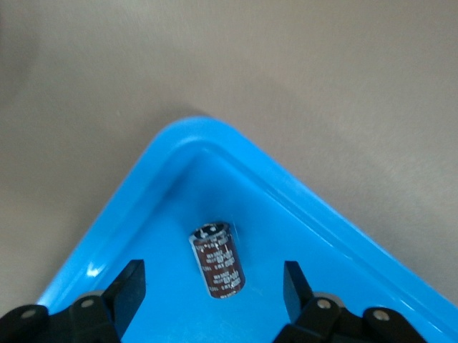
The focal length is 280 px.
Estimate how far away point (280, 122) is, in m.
0.195
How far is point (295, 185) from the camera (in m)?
0.173
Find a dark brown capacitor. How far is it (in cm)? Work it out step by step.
Pixel: (218, 261)
Endpoints: (206, 223), (229, 297)
Size in the image = sqrt((229 - 206)^2 + (297 - 223)^2) = 77 px
Physical size: about 5.3 cm
Distance = focal length * physical size / size in the image = 280 * 5.3 / 77 = 19.3 cm
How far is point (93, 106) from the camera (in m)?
0.198
